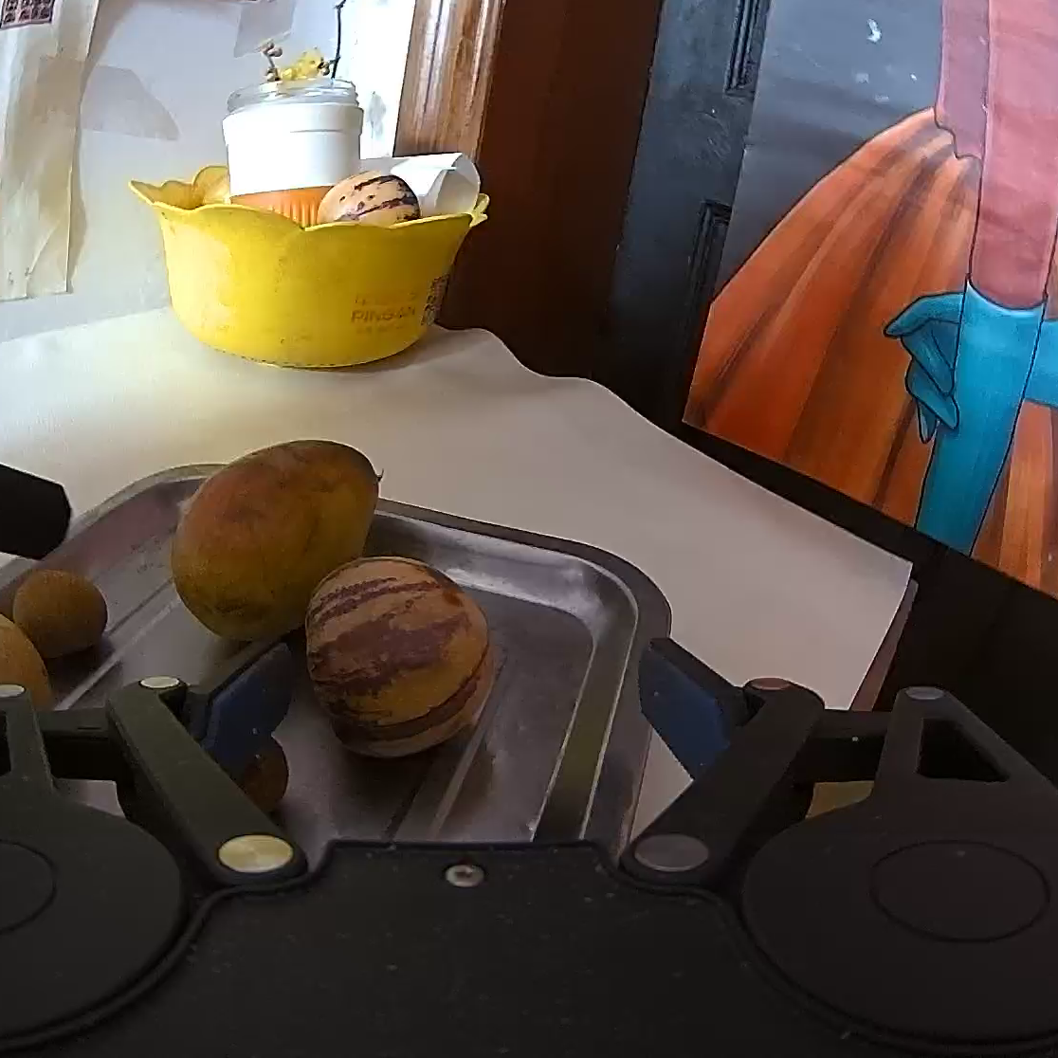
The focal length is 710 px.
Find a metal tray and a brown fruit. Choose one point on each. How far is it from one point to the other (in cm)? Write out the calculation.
Metal tray: at (554, 756), depth: about 17.2 cm
Brown fruit: at (401, 662), depth: about 14.9 cm
Difference in the image plane: about 4.9 cm
Depth difference = 17.2 - 14.9 = 2.3 cm
Total distance = sqrt(difference in the image plane^2 + depth difference^2) = sqrt(4.9^2 + 2.3^2) = 5.4 cm
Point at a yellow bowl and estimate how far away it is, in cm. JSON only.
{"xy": [269, 289], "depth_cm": 34.1}
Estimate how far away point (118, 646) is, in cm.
19.2
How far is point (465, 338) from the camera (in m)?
0.462
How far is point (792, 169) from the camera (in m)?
0.502
